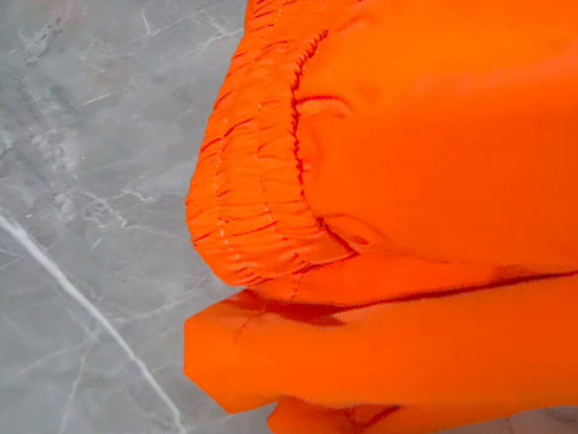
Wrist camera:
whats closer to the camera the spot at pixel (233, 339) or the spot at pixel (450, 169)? spot at pixel (450, 169)
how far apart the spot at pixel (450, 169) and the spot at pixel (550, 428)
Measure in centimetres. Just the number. 6.5
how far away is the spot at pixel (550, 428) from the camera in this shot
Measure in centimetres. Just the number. 13.3
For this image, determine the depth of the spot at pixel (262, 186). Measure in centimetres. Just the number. 16.3
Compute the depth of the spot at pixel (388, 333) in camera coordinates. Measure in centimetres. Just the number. 13.4
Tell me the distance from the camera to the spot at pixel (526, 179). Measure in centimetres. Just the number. 11.9
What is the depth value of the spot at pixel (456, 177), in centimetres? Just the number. 12.7
